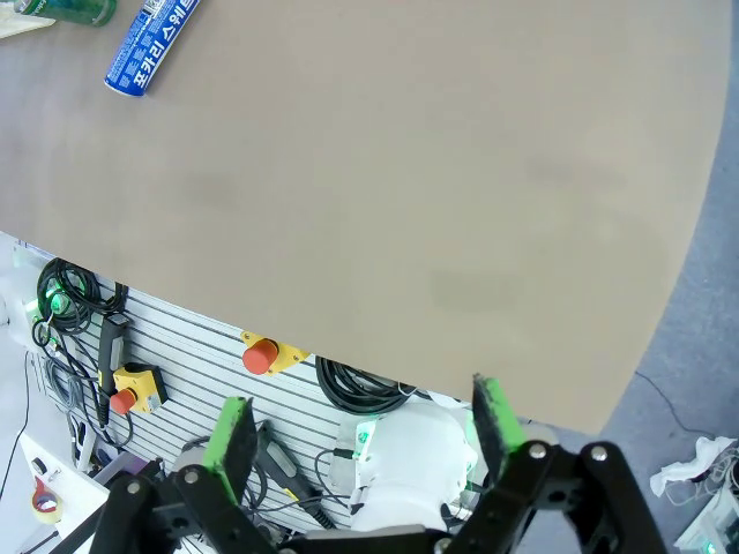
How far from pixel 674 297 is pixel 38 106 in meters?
1.68

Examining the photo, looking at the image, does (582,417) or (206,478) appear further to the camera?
(582,417)

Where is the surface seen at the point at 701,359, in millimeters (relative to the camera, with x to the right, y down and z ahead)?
(1201, 277, 1151)

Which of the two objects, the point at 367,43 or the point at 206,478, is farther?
the point at 367,43

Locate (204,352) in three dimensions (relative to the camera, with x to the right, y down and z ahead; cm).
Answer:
(-27.3, 11.4, 64.3)

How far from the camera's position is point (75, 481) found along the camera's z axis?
72.5cm

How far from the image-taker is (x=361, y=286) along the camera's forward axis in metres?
0.40

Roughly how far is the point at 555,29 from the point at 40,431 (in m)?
1.25

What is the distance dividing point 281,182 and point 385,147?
0.11 metres

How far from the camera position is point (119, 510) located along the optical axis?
0.08 m

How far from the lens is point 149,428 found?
0.74 meters

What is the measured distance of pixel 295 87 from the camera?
0.35 meters

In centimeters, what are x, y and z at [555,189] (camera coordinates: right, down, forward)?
(16.2, -8.2, 33.4)

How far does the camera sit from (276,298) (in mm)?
424

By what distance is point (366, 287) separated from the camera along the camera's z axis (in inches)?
15.72

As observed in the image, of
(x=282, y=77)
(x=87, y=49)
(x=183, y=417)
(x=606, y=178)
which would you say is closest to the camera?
(x=606, y=178)

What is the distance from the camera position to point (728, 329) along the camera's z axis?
1.10 metres

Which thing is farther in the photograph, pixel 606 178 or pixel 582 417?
pixel 582 417

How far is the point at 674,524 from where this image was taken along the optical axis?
1334 mm

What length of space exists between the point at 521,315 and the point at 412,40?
0.884ft

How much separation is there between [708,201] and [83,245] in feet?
5.24

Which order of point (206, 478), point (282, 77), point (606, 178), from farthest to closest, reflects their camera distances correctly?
1. point (282, 77)
2. point (606, 178)
3. point (206, 478)

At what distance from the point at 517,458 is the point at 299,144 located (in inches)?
13.29
